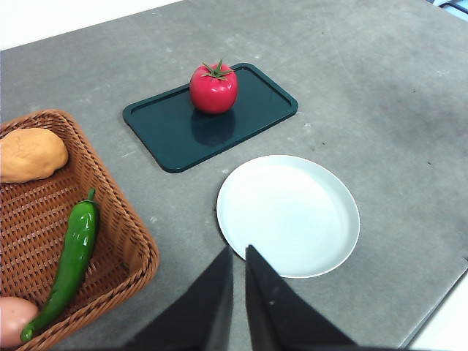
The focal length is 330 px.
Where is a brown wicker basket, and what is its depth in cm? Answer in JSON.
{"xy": [118, 242], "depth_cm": 37.9}
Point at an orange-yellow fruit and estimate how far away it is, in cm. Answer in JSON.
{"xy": [31, 153], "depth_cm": 40.0}
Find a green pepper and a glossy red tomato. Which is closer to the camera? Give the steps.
Green pepper: at (69, 256), depth ≈ 35.4 cm
Glossy red tomato: at (213, 88), depth ≈ 51.3 cm
Comparison: 35.4 < 51.3
Answer: green pepper
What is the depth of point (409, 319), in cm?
37.8
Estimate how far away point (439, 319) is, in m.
0.381
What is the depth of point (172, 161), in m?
0.489
